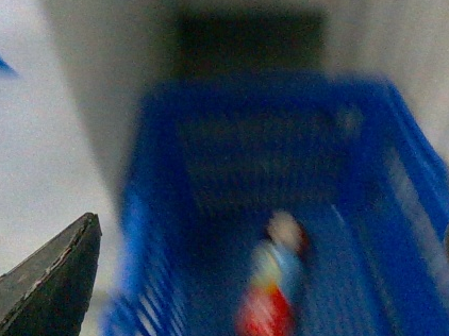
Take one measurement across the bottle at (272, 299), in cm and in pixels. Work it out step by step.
True span ≈ 6.6 cm
Edges: (245, 293), (293, 305)
Apparent span = √((293 − 245)² + (305 − 293)²) = 49 px
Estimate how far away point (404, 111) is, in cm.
42.8
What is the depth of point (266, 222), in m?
0.629
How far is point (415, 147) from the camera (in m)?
0.403
